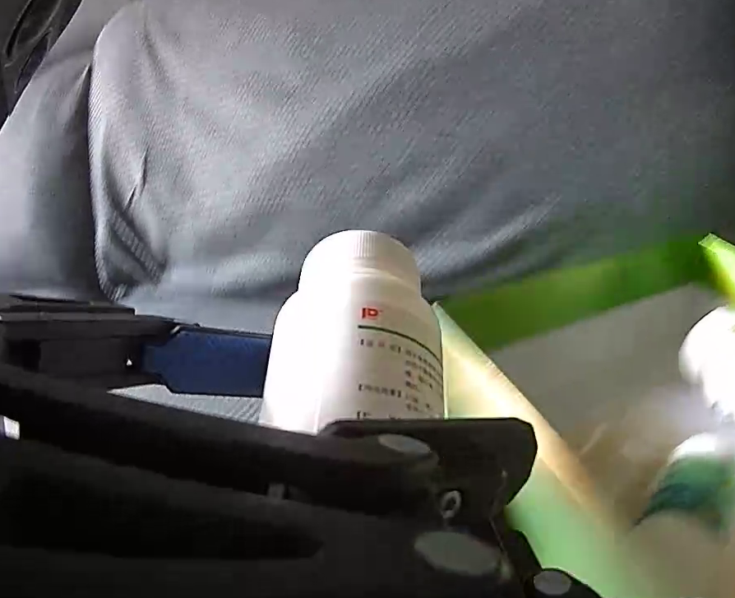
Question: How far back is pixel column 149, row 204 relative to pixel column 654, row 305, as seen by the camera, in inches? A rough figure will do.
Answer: Just about 8 inches.

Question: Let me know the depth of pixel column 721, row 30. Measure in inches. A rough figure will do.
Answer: I'd say 9 inches.

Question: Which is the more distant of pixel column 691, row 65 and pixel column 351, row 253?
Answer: I'd go with pixel column 691, row 65.

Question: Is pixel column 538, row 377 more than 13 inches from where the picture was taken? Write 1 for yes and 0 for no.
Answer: 0

